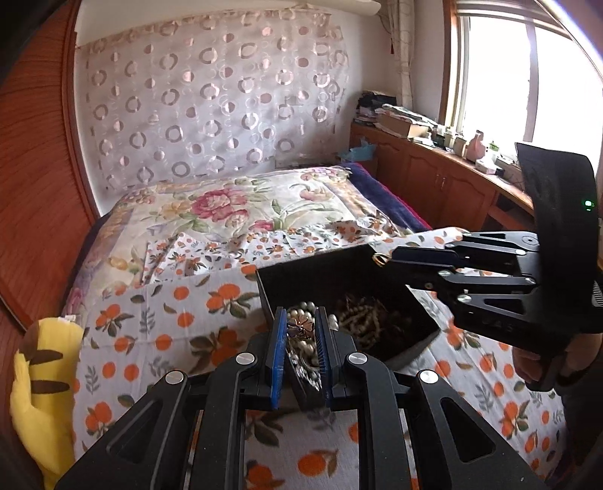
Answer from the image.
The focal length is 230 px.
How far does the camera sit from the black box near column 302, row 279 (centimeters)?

23.7 cm

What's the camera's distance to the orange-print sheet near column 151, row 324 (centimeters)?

22.1 cm

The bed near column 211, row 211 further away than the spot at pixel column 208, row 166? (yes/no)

no

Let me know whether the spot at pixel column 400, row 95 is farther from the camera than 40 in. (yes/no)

yes

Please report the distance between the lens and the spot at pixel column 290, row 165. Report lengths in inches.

80.0 in

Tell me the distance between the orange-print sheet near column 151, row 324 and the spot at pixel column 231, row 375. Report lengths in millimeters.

222 mm

